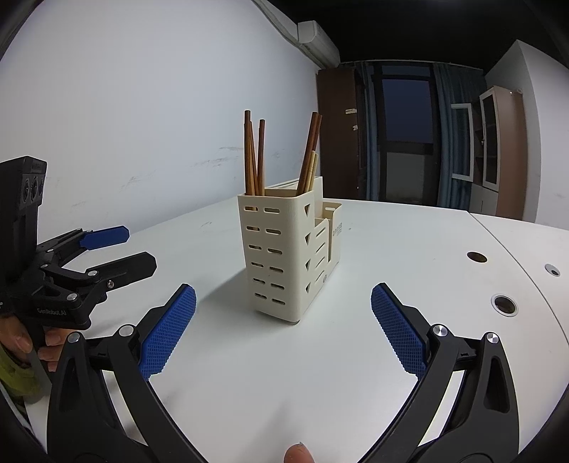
Operator: Determine whether the spot at pixel (166, 268) is positioned farther from the camera than the spot at pixel (204, 77). Write 1 for yes and 0 for no.
Robot: 0
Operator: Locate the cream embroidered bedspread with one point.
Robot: I can't find the cream embroidered bedspread in this picture.
Operator: Measure how far the spot at pixel (244, 346) and the spot at pixel (387, 54) are from each other.
Robot: Around 345.9 cm
